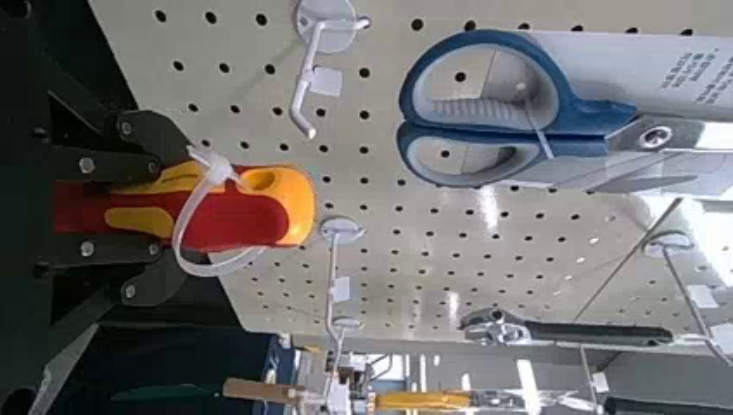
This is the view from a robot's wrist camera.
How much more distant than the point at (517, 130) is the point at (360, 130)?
0.113 m

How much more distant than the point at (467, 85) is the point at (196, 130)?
0.035 m

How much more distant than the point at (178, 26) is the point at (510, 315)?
0.044 m

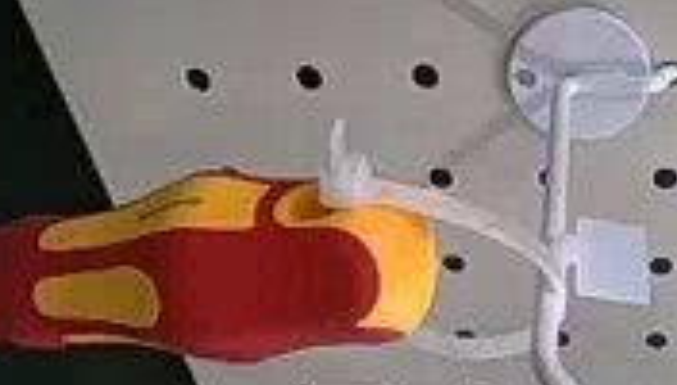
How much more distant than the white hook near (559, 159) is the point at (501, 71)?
0.034 m

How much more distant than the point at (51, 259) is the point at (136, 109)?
0.083 m

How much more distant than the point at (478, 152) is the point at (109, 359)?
0.118 m

